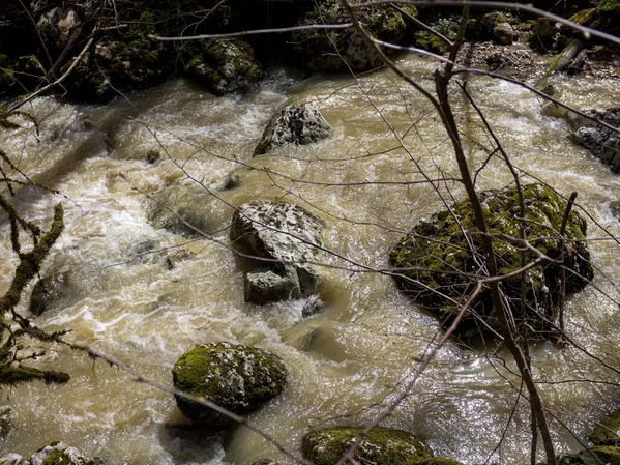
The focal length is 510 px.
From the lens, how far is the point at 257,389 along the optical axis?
410 cm

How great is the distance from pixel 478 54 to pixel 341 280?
6.90 metres

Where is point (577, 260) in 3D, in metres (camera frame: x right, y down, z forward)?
(2.58, 0.27, 4.89)

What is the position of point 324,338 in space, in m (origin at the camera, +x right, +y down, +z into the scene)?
(0.14, 0.99, 4.73)

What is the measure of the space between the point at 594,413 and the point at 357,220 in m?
3.17

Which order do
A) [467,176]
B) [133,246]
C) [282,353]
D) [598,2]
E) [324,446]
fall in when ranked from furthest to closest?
[598,2] → [133,246] → [282,353] → [324,446] → [467,176]

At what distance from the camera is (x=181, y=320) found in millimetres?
5096

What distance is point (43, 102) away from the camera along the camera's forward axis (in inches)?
367

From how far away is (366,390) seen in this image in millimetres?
4235

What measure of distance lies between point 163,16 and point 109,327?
725cm

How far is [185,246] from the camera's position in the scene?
6018mm

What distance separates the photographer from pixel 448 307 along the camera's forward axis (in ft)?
13.6

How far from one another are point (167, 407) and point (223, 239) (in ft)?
7.47

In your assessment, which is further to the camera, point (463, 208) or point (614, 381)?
point (463, 208)

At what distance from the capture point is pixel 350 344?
15.3ft

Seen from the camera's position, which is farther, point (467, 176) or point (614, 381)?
point (614, 381)

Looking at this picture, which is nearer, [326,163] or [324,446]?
[324,446]

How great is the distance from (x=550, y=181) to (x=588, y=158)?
3.14ft

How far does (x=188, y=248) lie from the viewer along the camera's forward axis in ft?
19.5

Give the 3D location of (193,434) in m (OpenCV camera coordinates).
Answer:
(-0.92, 1.59, 3.98)

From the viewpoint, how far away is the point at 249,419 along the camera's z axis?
4039 millimetres

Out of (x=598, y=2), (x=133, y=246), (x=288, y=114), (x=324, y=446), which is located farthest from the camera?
(x=598, y=2)

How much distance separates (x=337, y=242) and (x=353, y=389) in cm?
196
